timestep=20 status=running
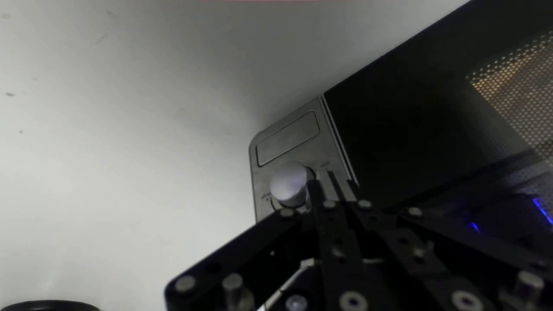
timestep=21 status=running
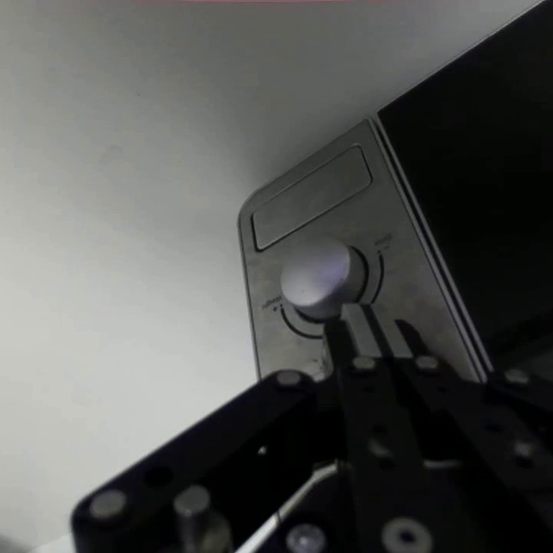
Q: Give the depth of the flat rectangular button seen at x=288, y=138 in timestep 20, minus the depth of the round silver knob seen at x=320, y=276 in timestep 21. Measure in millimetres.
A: 47
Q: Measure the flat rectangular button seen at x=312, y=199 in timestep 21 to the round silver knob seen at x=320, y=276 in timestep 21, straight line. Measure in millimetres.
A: 50
